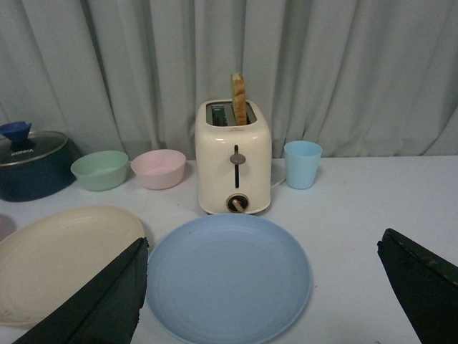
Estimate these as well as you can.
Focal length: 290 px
Please compute the straight-line distance between the pink bowl at (153,168) and the blue plate at (230,279).
A: 8.8 inches B: 14.5 inches
-> B
The pink bowl: how wide?
A: 4.5 inches B: 6.7 inches C: 15.1 inches D: 10.1 inches
-> A
How much is the width of the light-blue cup?
A: 2.6 inches B: 1.3 inches
-> A
I need the width of the cream toaster.
A: 5.0 inches B: 9.1 inches
-> A
Longest visible extent of the cream toaster?
A: 7.9 inches B: 11.2 inches
-> A
longest dimension the light-blue cup
A: 7.3 inches B: 4.3 inches C: 12.6 inches D: 2.5 inches
-> B
